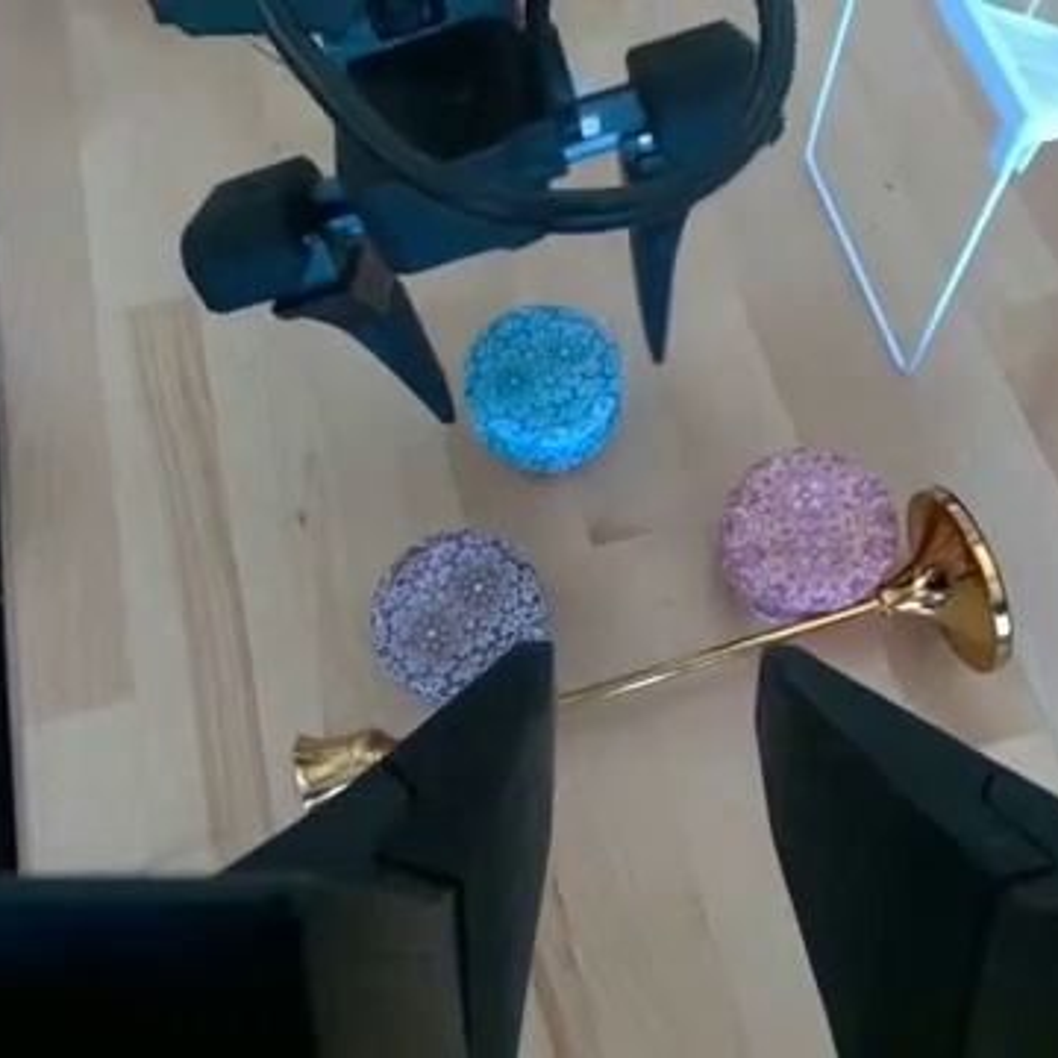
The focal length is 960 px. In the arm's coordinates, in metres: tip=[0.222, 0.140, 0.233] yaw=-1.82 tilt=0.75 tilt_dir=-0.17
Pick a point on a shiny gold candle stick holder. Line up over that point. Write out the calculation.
Shiny gold candle stick holder: at (944, 589)
Where the gripper would land: (662, 838)
Offset right in the image ~ 0.097 m
Offset up in the image ~ 0.076 m
Image right, in the arm's axes = (cos(yaw), sin(yaw)) = (cos(-1.82), sin(-1.82)) = (-0.247, -0.969)
Image up, in the arm's axes = (-sin(yaw), cos(yaw)) = (0.969, -0.247)
Move = offset right * image right + offset up * image up = 0.097 * (-0.247, -0.969) + 0.076 * (0.969, -0.247) = (0.050, -0.113) m
Goal = tip + move = (0.222, 0.140) + (0.050, -0.113) = (0.272, 0.027) m
Length of the move = sqrt(0.050**2 + (-0.113)**2) = 0.124 m
Lined up to begin with (within 0.02 m)? 0.124 >= 0.02, so no
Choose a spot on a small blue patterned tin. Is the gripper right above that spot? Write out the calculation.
Small blue patterned tin: at (545, 357)
Where the gripper would land: (662, 838)
Offset right in the image ~ -0.041 m
Offset up in the image ~ 0.175 m
Image right, in the arm's axes = (cos(yaw), sin(yaw)) = (cos(-1.82), sin(-1.82)) = (-0.247, -0.969)
Image up, in the arm's axes = (-sin(yaw), cos(yaw)) = (0.969, -0.247)
Move = offset right * image right + offset up * image up = -0.041 * (-0.247, -0.969) + 0.175 * (0.969, -0.247) = (0.180, -0.003) m
Goal = tip + move = (0.222, 0.140) + (0.180, -0.003) = (0.402, 0.137) m
Length of the move = sqrt(0.180**2 + (-0.003)**2) = 0.180 m
Lined up (within 0.02 m)? 0.180 >= 0.02, so no
